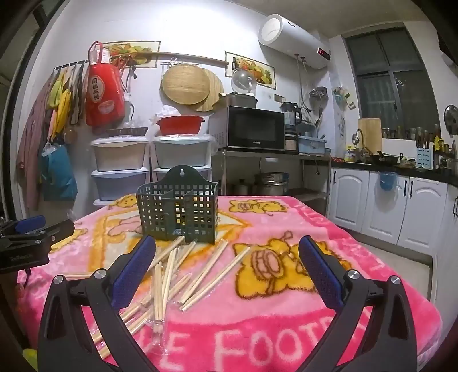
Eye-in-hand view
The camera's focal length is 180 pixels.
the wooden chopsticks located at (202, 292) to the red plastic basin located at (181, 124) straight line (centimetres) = 90
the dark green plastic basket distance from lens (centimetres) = 34
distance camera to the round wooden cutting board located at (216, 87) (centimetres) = 126
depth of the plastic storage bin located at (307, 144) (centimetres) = 140
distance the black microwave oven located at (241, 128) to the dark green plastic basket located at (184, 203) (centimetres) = 80
